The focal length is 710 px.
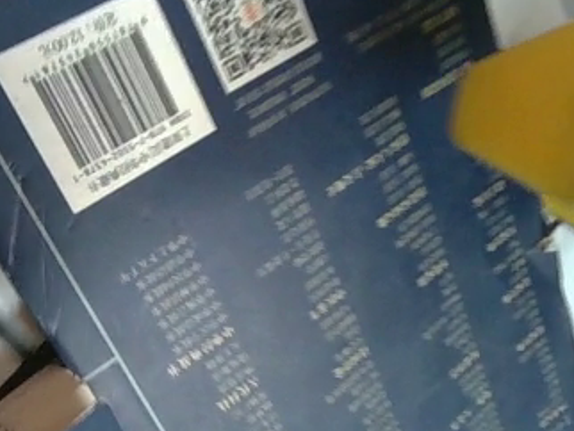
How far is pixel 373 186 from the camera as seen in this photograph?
0.18 meters

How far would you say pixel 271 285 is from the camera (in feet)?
0.54

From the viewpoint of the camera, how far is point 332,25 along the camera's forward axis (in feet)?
0.54

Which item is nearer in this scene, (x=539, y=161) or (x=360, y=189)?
(x=539, y=161)

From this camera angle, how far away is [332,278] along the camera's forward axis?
174 mm

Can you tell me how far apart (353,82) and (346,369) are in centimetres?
7.1

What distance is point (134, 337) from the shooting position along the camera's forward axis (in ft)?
0.47

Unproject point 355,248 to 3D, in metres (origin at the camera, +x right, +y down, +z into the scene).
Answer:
(0.017, 0.008, 0.176)

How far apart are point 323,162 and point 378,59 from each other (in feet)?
0.09

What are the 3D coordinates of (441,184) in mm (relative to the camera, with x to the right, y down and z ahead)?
(40, -8, 190)

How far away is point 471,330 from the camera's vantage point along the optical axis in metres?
0.21

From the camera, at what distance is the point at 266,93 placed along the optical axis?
0.16 meters

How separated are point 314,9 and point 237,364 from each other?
0.08m

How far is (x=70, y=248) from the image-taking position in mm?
133

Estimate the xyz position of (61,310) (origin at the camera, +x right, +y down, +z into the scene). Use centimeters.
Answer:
(-4.3, 1.8, 13.2)

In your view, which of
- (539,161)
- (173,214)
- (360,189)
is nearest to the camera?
(539,161)

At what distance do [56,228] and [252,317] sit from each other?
5.2 centimetres

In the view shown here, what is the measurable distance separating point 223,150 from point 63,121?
3.5 centimetres

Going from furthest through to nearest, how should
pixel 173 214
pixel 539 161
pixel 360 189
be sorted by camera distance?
pixel 360 189 → pixel 173 214 → pixel 539 161

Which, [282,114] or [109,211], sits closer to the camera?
[109,211]

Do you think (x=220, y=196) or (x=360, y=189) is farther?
(x=360, y=189)

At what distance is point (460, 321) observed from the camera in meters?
0.20

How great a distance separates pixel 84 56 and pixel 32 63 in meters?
0.01
